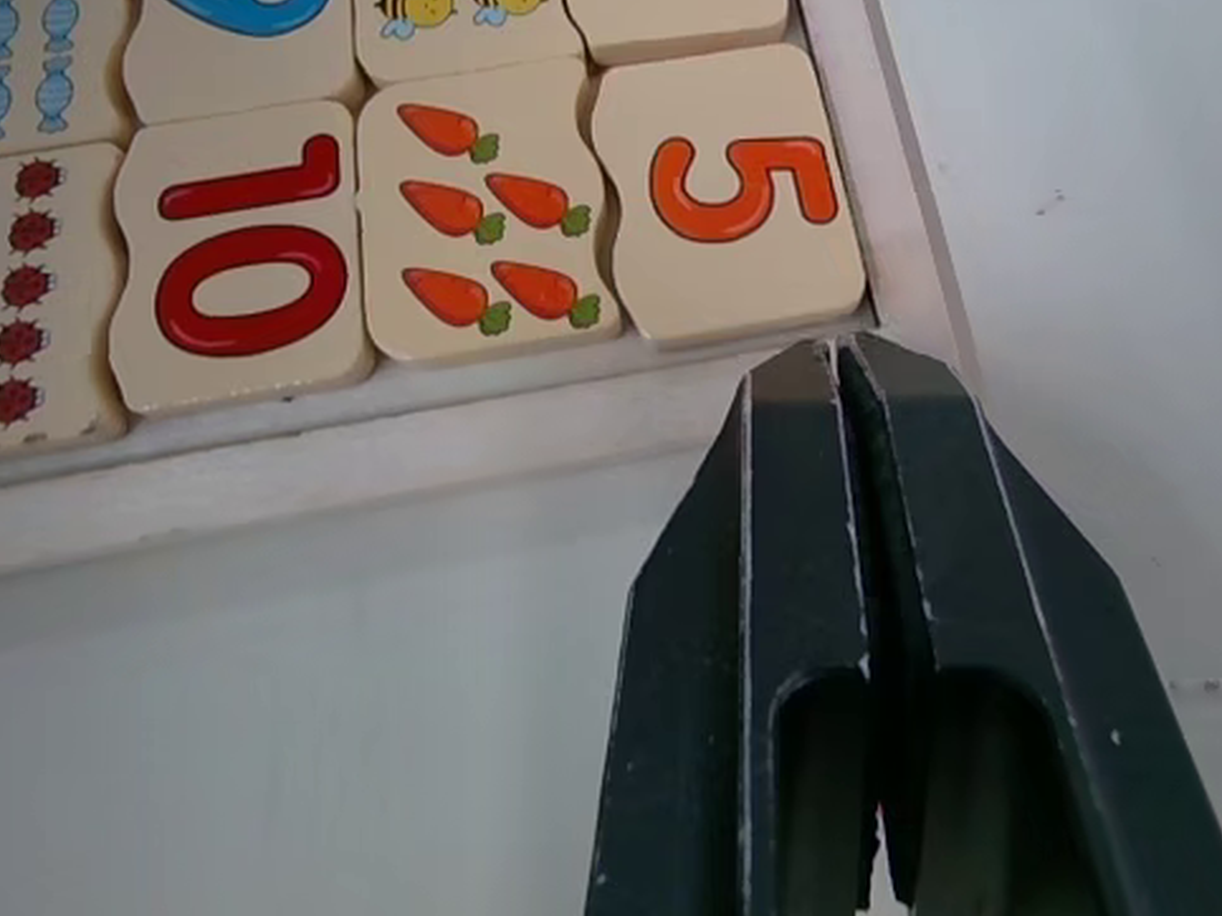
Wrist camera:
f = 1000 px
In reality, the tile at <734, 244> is 2.6 centimeters wide.
